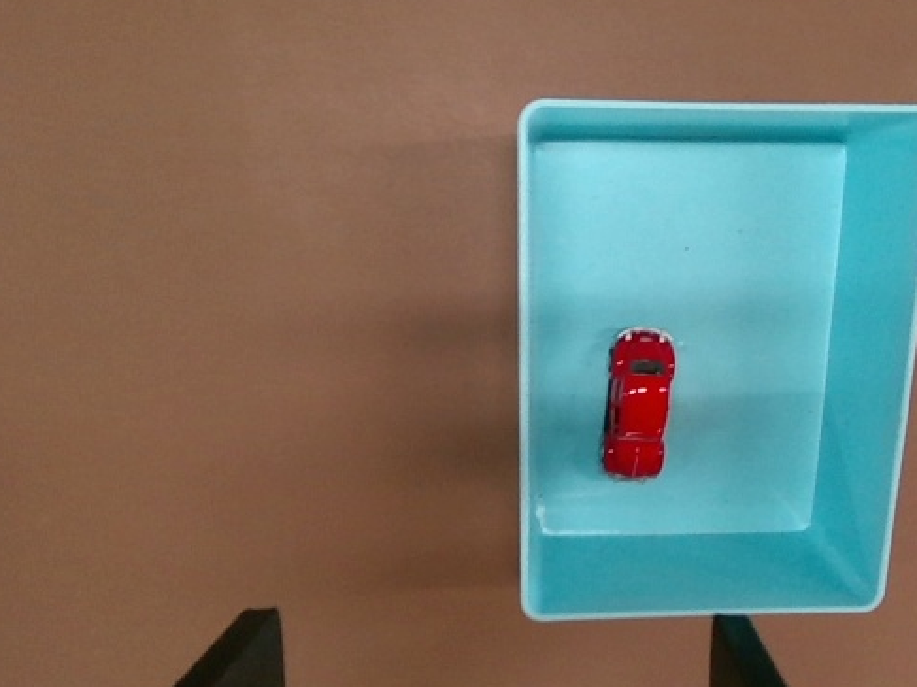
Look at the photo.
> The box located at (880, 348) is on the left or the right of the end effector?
Right
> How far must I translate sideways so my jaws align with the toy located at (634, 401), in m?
Right: 0.070 m
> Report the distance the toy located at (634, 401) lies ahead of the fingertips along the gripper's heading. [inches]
13.2 in
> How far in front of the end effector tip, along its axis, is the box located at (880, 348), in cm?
31.2 cm
